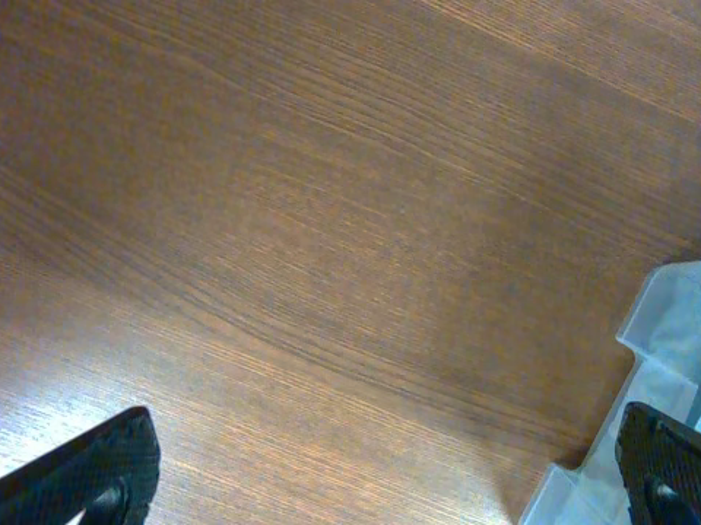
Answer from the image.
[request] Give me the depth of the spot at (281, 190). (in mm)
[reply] 348 mm
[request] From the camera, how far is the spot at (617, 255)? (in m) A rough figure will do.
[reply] 0.33 m
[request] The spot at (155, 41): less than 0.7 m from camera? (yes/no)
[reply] yes
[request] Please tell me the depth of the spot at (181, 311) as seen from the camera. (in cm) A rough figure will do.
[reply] 35 cm
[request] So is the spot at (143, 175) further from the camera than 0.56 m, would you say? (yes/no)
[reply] no
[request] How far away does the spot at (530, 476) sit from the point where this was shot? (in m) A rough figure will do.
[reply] 0.34 m
